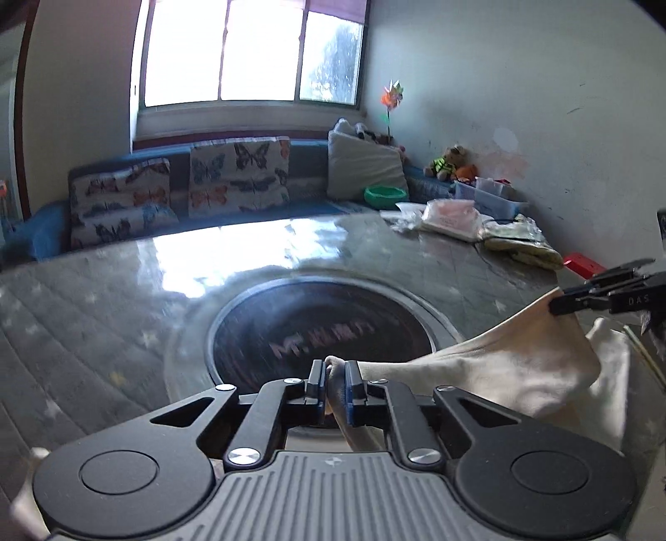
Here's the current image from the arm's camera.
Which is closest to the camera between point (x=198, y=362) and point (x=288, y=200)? Point (x=198, y=362).
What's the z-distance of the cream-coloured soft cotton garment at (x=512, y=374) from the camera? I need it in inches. 9.5 inches.
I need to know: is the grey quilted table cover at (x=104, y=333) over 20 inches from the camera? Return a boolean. False
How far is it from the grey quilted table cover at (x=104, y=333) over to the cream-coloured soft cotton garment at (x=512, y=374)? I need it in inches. 16.5 inches.
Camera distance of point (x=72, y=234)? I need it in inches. 43.9 inches.
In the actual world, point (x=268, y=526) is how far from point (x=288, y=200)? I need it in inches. 74.9 inches.
